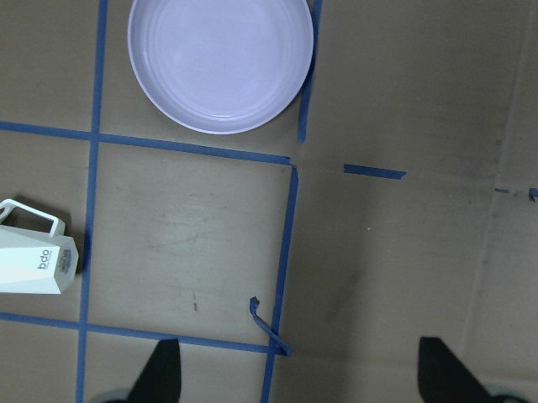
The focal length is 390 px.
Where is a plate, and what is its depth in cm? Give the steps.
Pixel: (220, 63)
Edges: (132, 67), (309, 67)
Span in pixels = 309 - 132 = 177 px
True span ~ 19.2 cm
Depth = focal length * true span / span in pixels = 390 * 19.2 / 177 = 42.3 cm
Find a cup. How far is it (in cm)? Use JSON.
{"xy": [34, 261], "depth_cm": 41.5}
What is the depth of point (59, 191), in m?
0.468
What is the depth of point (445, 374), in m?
0.124
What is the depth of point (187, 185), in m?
0.466
